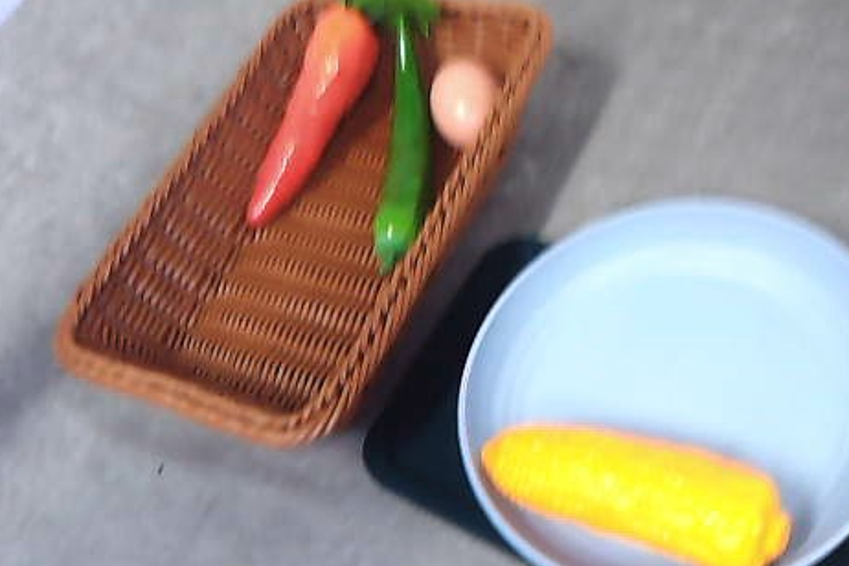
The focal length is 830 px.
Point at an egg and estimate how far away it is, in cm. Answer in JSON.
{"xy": [464, 101], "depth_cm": 47.0}
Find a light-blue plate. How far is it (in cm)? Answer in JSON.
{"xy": [690, 315], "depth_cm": 41.3}
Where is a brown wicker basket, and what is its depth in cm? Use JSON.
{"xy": [247, 315], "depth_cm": 48.8}
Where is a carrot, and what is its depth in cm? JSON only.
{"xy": [313, 105], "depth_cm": 50.1}
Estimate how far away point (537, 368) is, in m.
0.419
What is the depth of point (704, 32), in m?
0.519
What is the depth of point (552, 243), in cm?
46.6
